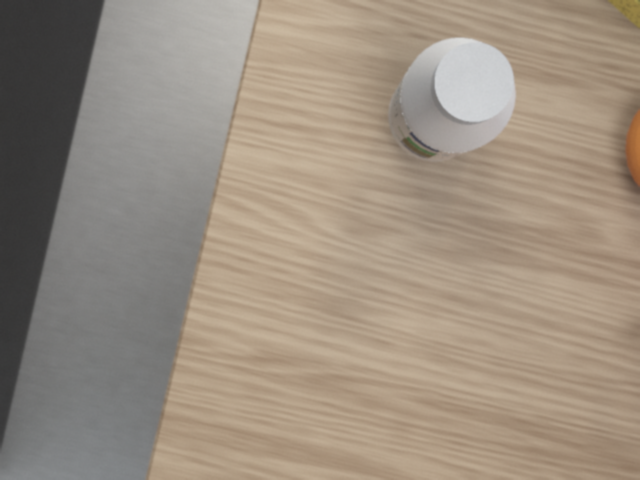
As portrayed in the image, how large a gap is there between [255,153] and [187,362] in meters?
0.113

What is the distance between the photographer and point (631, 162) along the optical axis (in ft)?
1.412

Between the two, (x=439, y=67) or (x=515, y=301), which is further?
(x=515, y=301)

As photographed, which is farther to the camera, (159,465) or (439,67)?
(159,465)

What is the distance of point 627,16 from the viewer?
45.3 centimetres

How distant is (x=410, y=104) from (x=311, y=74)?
100 millimetres

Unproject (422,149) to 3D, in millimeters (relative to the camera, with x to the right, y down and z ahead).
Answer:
(47, -42, 412)

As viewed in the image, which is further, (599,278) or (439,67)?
(599,278)

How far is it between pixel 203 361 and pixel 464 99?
0.205 meters

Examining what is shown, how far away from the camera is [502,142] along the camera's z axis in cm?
45.9

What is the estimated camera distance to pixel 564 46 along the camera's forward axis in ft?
1.501

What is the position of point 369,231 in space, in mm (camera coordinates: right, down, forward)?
(25, -4, 461)

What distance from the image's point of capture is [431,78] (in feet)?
1.156

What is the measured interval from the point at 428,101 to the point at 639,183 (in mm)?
136

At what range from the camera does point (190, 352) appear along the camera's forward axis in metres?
0.463

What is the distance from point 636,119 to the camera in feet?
1.405

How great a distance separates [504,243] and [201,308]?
0.160 meters

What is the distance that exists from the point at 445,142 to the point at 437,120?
0.56 inches

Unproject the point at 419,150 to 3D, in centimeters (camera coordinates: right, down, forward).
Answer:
(4.7, -4.2, 42.1)

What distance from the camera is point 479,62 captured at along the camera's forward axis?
1.114ft

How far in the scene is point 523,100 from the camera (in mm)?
458
